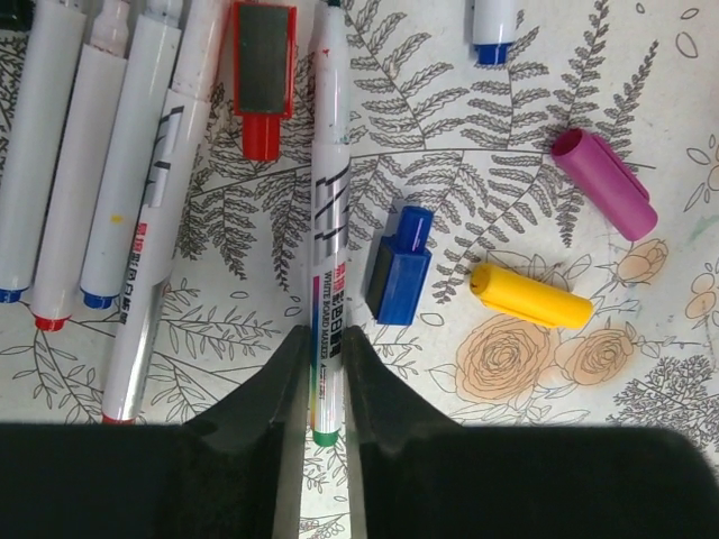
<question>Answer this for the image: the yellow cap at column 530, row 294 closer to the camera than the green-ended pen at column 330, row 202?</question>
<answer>no</answer>
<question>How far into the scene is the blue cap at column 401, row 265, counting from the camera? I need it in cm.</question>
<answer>13.3 cm</answer>
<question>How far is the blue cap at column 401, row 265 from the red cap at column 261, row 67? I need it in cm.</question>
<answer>6.1 cm</answer>
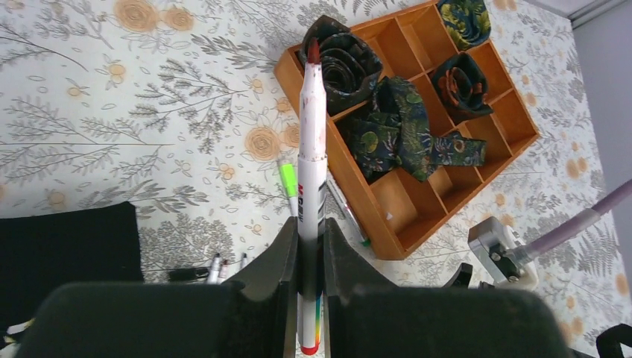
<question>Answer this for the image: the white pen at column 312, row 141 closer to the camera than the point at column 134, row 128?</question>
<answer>yes</answer>
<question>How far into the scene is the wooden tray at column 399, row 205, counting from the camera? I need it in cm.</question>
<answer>41.6 cm</answer>
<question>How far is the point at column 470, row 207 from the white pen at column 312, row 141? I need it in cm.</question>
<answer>44.6 cm</answer>
